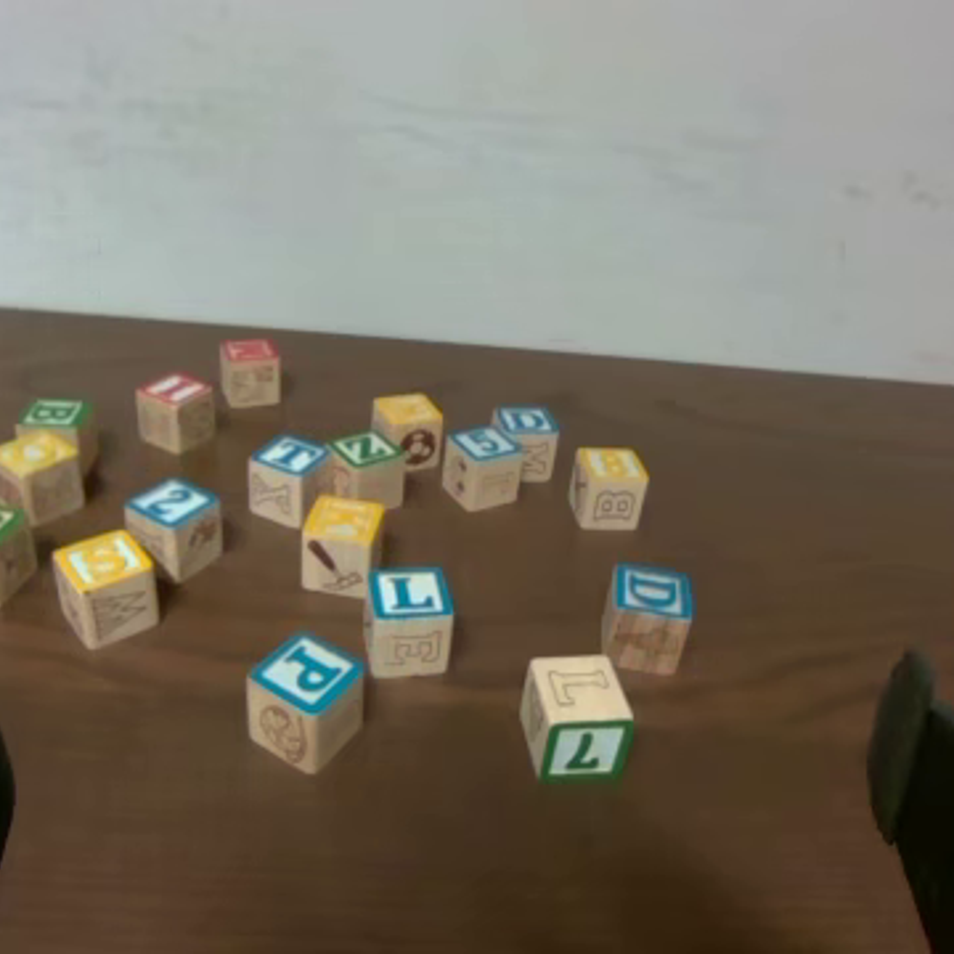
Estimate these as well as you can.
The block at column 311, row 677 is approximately 0.041m in width.
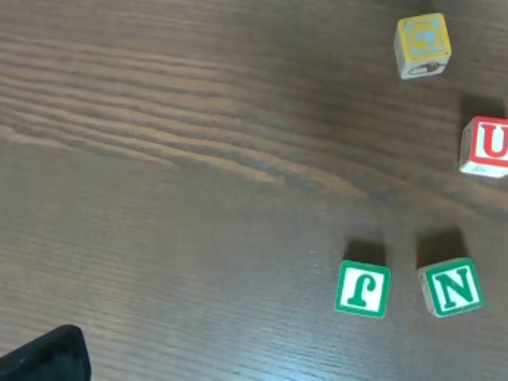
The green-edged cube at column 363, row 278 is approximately 0.031m in width.
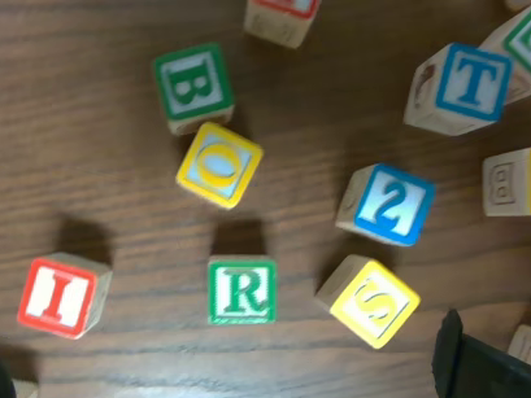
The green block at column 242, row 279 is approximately 0.030m in width.
